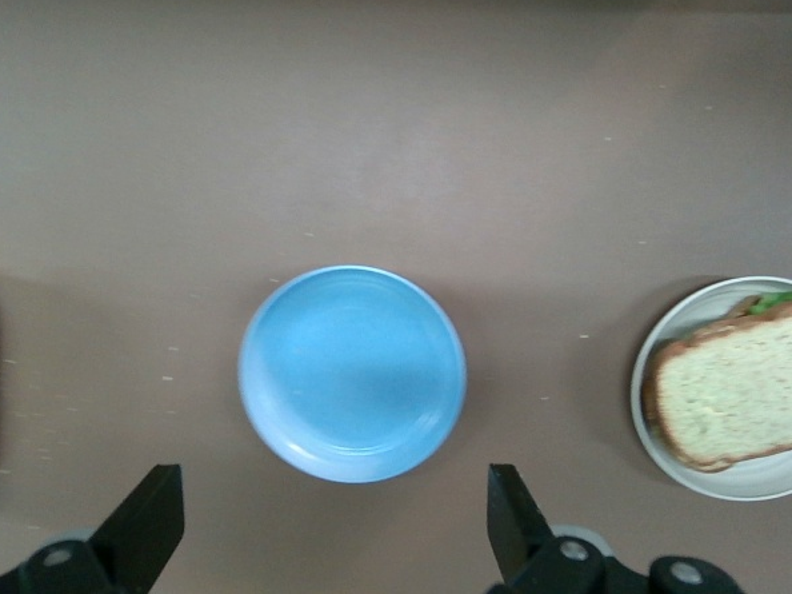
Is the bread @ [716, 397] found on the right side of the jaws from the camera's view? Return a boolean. True
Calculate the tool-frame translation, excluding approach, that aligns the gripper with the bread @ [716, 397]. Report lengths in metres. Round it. Right by 0.29 metres, down by 0.06 metres.
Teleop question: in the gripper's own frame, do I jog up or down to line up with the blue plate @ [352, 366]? Down.
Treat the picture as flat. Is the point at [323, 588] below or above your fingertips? Below.
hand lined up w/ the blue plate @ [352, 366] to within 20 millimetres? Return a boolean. False
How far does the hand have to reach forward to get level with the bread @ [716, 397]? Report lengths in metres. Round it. 0.25 metres.
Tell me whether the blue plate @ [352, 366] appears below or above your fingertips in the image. Above.
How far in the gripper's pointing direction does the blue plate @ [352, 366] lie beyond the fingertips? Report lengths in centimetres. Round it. 31 centimetres.
